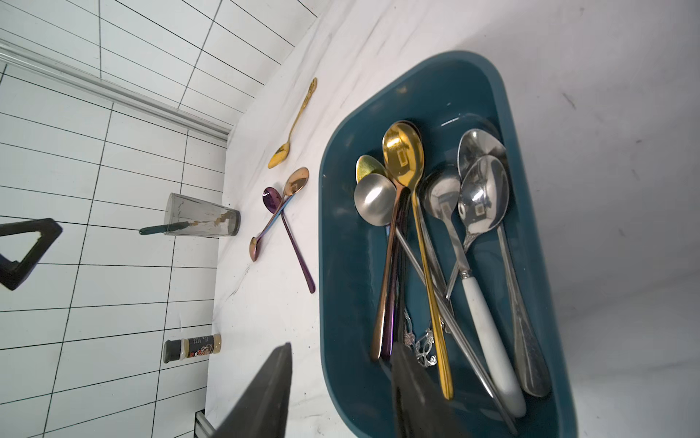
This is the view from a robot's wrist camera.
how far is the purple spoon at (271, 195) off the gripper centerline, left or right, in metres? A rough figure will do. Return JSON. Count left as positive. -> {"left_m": 0.13}
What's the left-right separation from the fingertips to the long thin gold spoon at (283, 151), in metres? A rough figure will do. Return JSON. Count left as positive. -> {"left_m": 0.11}
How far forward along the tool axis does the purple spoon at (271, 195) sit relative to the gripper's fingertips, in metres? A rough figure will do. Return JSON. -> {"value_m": 0.34}
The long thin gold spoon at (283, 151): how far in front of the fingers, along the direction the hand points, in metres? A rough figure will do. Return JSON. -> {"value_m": 0.39}
